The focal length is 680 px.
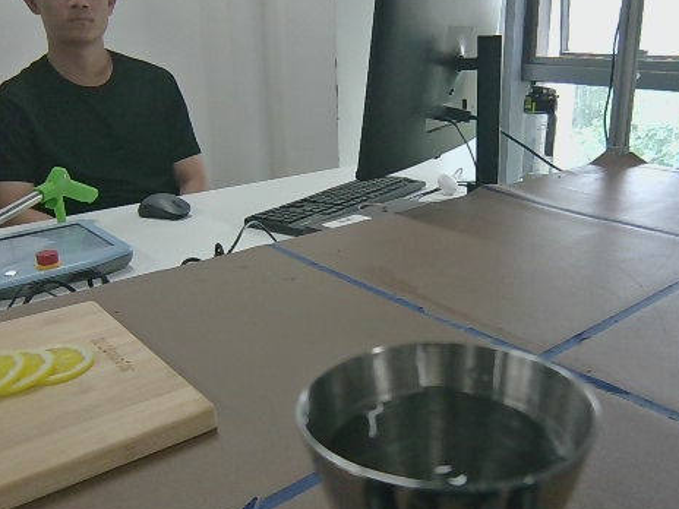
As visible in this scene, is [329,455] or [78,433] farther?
[78,433]

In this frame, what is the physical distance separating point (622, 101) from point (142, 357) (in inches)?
40.99

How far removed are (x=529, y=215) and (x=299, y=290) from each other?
39.7 centimetres

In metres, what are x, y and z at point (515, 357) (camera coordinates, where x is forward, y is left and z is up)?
(0.165, -0.043, -0.025)

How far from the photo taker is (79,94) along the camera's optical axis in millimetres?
1643

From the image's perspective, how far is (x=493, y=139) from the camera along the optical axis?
113.6cm

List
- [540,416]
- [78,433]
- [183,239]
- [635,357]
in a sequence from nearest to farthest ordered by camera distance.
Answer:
[540,416] → [78,433] → [635,357] → [183,239]

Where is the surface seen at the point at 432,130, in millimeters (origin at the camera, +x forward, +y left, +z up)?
(1138, -156, 208)

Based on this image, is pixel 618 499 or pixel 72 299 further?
pixel 72 299

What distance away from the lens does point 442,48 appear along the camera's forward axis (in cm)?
108.9

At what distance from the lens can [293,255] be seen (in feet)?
2.611

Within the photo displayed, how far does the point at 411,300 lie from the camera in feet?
2.160

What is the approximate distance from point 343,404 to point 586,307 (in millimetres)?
520

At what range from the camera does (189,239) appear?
1.200 m

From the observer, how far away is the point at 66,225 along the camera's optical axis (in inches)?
46.77

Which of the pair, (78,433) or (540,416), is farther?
(78,433)

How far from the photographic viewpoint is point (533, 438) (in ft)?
0.526

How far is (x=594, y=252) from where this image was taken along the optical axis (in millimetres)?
783

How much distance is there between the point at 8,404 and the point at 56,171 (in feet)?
2.765

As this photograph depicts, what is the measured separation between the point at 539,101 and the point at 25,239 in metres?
0.953

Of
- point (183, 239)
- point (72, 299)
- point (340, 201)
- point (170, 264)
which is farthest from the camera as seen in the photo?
point (340, 201)

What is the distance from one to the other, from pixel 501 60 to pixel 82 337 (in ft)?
2.705

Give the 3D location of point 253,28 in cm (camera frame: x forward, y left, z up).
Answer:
(261.2, 32.1, 85.4)
